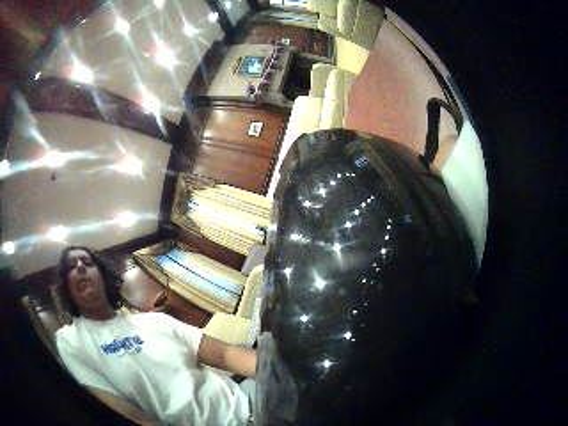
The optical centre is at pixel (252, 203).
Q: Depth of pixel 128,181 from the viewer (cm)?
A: Along the camera's viewing axis, pixel 128,181 is 287.3 centimeters out.
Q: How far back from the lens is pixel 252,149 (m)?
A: In camera coordinates, pixel 252,149 has a depth of 3.487 meters.
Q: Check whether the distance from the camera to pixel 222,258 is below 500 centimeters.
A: yes
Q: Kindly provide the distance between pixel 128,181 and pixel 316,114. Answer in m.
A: The vector from pixel 128,181 to pixel 316,114 has a length of 4.399 meters.
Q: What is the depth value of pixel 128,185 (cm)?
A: From the viewpoint of this photo, pixel 128,185 is 290.3 centimeters away.
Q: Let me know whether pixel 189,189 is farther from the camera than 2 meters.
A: yes
